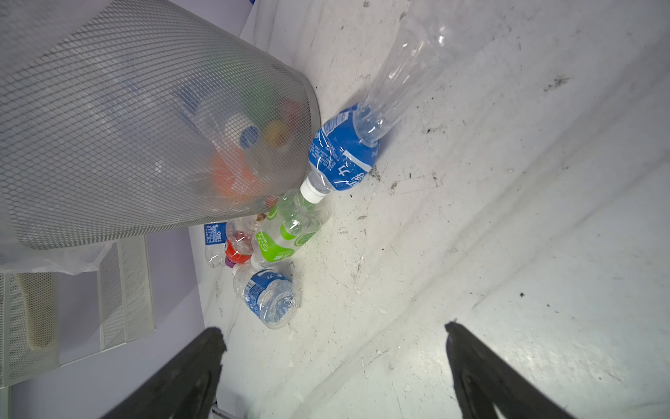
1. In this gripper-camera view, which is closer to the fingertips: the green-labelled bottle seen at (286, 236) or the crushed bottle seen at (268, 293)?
the green-labelled bottle
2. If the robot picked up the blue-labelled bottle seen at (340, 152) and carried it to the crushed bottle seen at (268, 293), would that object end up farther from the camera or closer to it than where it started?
farther
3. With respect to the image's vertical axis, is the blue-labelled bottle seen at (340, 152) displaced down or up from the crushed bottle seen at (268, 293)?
up
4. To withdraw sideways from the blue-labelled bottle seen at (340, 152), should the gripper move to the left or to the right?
left
